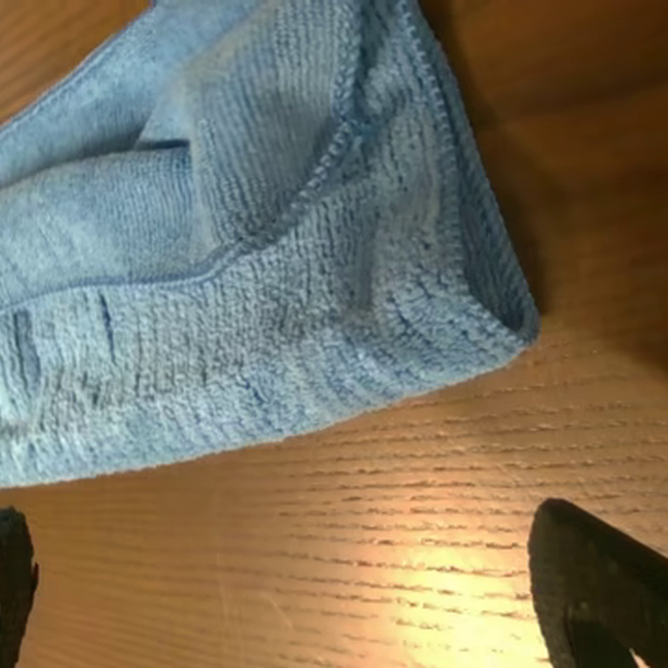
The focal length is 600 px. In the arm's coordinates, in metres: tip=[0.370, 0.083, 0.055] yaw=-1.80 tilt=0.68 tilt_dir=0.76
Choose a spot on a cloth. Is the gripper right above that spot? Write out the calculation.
Cloth: pixel (247, 197)
Where the gripper would land: (420, 456)
Offset right in the picture: about -0.031 m
Offset up in the picture: about 0.062 m
Picture right, in the arm's axes = (cos(yaw), sin(yaw)) = (cos(-1.80), sin(-1.80)) = (-0.227, -0.974)
Picture up, in the arm's axes = (-sin(yaw), cos(yaw)) = (0.974, -0.227)
Move = offset right * picture right + offset up * picture up = -0.031 * (-0.227, -0.974) + 0.062 * (0.974, -0.227) = (0.067, 0.016) m
Target = tip + move = (0.370, 0.083) + (0.067, 0.016) = (0.437, 0.099) m
Length of the move = sqrt(0.067^2 + 0.016^2) = 0.069 m
Lined up (within 0.02 m)? 0.069 >= 0.02, so no
